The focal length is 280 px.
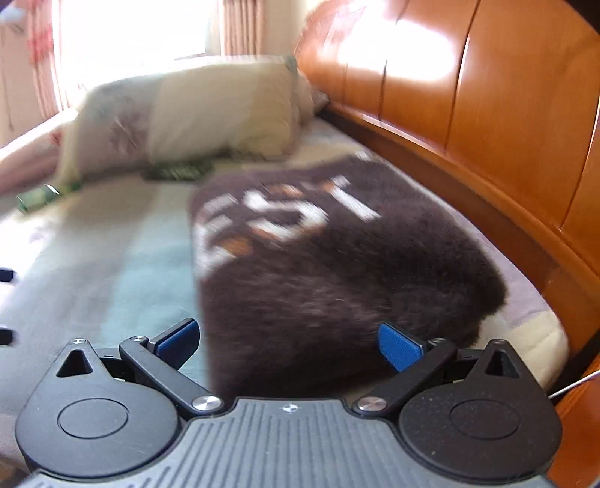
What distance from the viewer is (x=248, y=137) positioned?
0.560 m

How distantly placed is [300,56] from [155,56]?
163.1 cm

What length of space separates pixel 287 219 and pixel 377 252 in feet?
0.246

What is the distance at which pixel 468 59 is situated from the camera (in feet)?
0.951

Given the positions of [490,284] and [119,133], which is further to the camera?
[119,133]

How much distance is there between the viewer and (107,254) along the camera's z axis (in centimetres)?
34.1

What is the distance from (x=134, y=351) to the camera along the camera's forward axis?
0.080m

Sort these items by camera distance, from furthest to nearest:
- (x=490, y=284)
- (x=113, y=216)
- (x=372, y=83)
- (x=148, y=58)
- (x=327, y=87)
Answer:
(x=148, y=58)
(x=327, y=87)
(x=372, y=83)
(x=113, y=216)
(x=490, y=284)

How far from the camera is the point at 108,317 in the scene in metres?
0.251

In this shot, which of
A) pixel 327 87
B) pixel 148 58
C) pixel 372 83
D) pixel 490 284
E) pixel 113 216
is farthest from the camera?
pixel 148 58

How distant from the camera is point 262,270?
0.180 m

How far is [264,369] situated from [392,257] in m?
0.110

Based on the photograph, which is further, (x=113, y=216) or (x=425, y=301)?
(x=113, y=216)

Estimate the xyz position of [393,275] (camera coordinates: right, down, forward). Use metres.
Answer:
(0.067, 0.012, 0.173)

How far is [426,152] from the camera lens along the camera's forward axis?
1.404 feet

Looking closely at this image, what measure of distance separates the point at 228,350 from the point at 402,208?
0.169 meters

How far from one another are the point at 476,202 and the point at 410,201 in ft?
0.712

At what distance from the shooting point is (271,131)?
0.563 metres

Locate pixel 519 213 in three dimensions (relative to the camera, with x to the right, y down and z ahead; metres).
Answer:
(0.284, -0.053, 0.256)

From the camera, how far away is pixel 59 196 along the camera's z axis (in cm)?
54.2

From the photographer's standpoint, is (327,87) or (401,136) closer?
(401,136)

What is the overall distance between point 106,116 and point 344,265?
2.273ft

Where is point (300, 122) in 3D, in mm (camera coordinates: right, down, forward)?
(32, -434, 836)
